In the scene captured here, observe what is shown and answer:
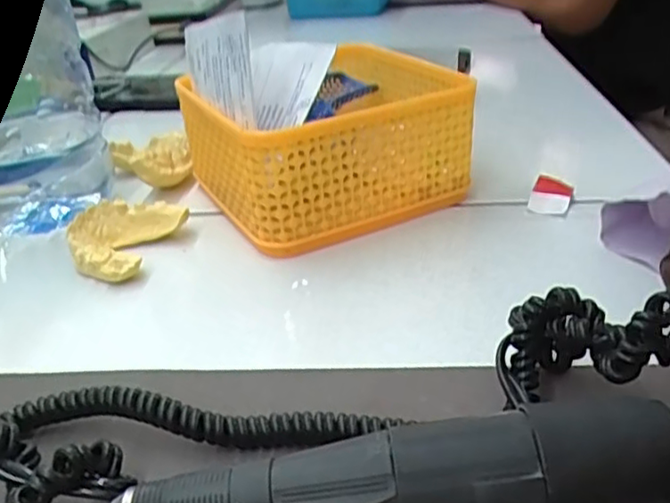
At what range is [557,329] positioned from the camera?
0.680ft

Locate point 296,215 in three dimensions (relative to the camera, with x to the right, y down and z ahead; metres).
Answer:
(-0.018, -0.017, 0.305)

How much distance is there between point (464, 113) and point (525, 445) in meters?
0.203

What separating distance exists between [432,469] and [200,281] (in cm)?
17.7

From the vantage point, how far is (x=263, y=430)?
201mm

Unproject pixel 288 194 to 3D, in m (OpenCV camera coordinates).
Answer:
(-0.022, -0.026, 0.299)

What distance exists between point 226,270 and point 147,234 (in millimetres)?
54

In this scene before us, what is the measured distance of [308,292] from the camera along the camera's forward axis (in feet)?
0.943

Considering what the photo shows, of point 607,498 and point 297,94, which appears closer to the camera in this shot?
point 607,498

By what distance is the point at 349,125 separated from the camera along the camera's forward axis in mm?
297

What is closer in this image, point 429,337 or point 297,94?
point 429,337

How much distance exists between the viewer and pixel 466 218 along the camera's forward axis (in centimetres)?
34.1

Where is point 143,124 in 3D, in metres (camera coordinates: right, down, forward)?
(-0.158, -0.105, 0.531)

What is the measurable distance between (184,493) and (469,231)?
8.05 inches

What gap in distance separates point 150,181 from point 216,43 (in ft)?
0.334

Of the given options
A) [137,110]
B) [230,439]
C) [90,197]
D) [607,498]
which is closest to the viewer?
[607,498]

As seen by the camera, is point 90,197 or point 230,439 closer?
point 230,439

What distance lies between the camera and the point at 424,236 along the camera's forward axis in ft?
1.072

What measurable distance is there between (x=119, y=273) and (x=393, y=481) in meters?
0.183

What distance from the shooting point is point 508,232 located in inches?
12.80

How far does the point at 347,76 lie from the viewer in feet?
1.405

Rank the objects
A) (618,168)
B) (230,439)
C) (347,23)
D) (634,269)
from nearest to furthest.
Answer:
(230,439) → (634,269) → (347,23) → (618,168)

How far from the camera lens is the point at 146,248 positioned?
1.087ft
